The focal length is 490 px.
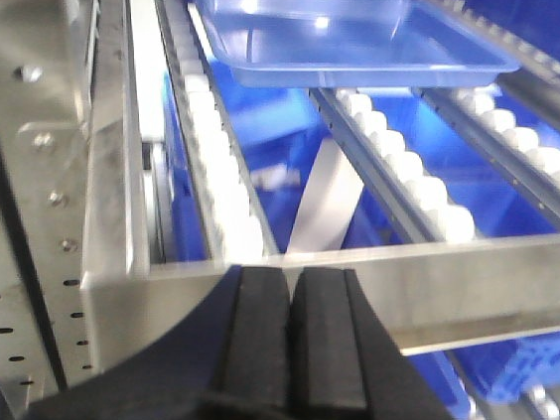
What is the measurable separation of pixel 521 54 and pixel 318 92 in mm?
337

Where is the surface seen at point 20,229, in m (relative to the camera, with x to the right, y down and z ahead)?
(-0.174, 0.013, 0.333)

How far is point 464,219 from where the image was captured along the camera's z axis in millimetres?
331

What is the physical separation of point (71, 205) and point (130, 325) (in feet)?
0.455

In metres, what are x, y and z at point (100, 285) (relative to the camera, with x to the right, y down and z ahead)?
(-0.075, 0.032, 0.208)

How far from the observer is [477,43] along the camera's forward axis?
0.566 metres

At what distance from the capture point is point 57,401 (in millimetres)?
63

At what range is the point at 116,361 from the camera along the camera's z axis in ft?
0.746

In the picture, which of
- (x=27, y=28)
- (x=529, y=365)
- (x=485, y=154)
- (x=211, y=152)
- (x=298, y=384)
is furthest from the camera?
(x=529, y=365)

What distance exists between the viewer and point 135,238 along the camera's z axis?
230 mm

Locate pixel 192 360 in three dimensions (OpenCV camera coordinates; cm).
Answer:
(-1.3, 2.3, 7.6)

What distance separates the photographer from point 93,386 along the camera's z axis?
67 mm

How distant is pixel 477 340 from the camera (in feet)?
1.050

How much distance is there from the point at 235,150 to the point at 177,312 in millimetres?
156

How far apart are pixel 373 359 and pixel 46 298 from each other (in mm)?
368

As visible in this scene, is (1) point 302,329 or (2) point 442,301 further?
(2) point 442,301

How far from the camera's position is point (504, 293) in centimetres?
30.0

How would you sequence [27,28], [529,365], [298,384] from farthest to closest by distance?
[529,365]
[27,28]
[298,384]

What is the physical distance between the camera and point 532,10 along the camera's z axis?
0.701 m

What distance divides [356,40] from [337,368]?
580 millimetres

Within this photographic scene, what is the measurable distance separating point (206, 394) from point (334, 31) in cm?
61.8

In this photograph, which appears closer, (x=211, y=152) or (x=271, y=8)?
(x=211, y=152)

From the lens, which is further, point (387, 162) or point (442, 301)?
point (387, 162)
